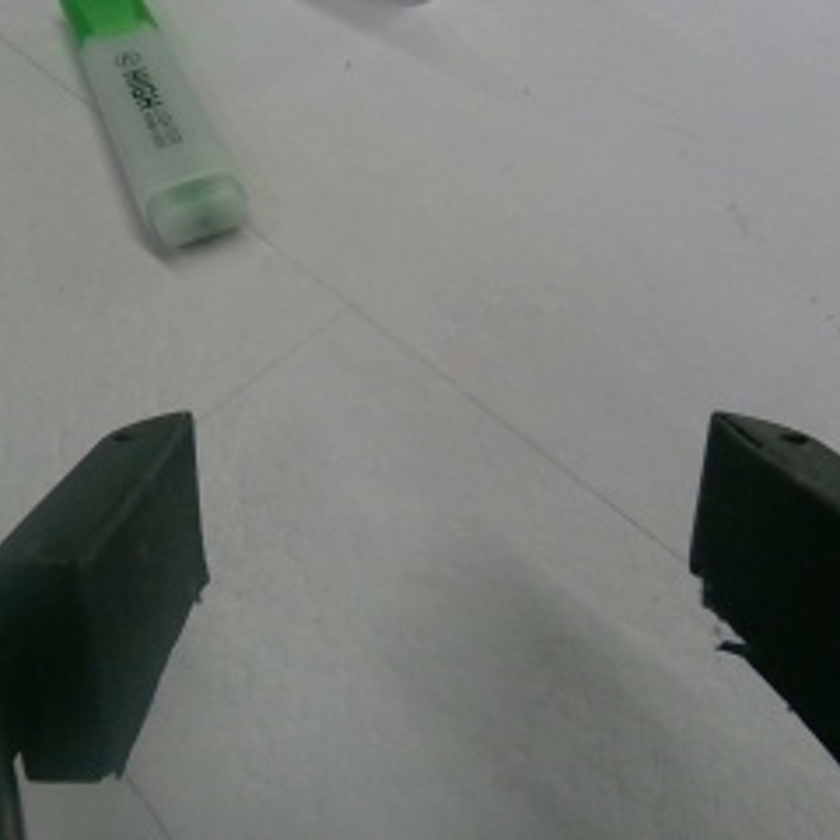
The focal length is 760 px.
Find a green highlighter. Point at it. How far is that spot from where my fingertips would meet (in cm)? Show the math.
Where the fingertips would meet: at (440, 463), depth ≈ 11.2 cm
Green highlighter: at (159, 134), depth ≈ 18.7 cm
Forward = object depth − fingertip depth = 18.7 − 11.2 = 7.5 cm
Right of the fingertips ≈ -6.3 cm
Down from the fingertips ≈ -7.7 cm
Straight-line distance = √(forward² + right² + down²) = √(7.5² + (-6.3)² + (-7.7)²) = 12.5 cm
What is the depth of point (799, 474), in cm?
8.1
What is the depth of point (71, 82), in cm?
22.4
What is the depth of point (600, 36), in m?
0.23
